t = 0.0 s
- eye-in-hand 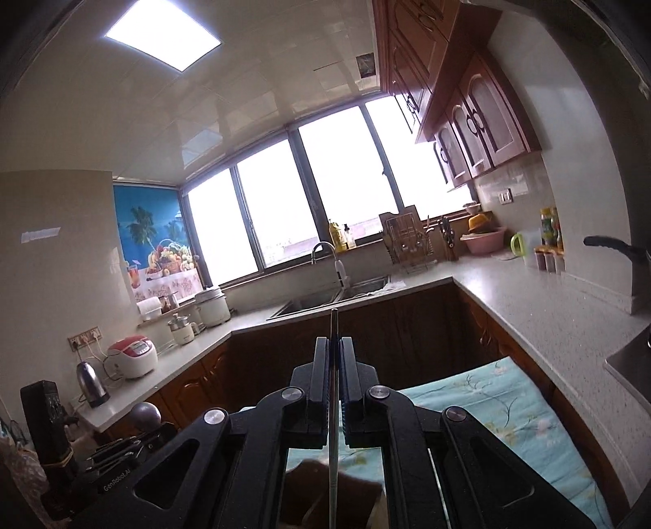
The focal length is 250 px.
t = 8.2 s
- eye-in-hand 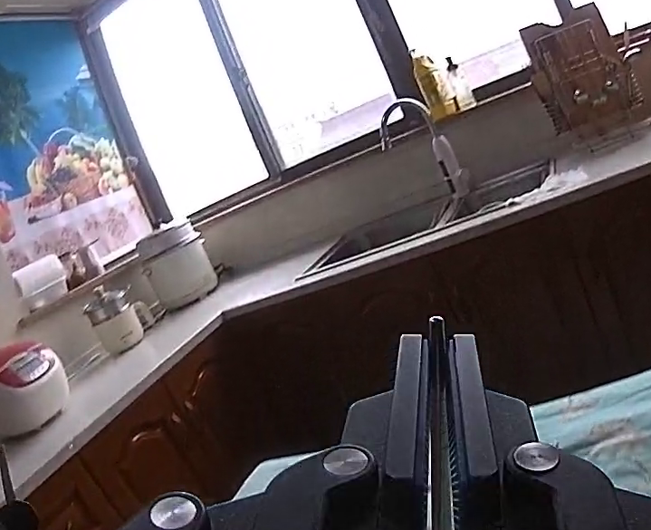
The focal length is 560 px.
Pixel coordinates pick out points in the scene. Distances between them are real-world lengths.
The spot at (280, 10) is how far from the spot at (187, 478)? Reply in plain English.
Best guess: 5.7 ft.
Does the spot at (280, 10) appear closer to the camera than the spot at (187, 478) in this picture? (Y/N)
N.
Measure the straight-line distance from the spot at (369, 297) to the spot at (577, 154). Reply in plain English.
approx 2.4 ft
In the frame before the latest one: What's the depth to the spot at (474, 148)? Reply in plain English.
Close to 3.0 ft.
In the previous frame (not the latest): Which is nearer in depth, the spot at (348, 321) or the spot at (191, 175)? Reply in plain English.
That would be the spot at (348, 321).
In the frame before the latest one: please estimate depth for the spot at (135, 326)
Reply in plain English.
The depth is 4.3 ft.
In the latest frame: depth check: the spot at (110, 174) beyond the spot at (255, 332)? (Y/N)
Y.
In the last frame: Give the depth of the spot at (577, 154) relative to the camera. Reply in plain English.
4.9 ft or so.
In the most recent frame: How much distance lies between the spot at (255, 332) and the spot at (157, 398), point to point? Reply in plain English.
~1.3 ft
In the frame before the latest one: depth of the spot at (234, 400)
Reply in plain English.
The camera is 4.5 ft from the spot at (234, 400).
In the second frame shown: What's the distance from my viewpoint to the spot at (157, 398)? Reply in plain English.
Maybe 4.7 ft.
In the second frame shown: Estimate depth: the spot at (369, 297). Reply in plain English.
Its depth is about 5.0 ft.
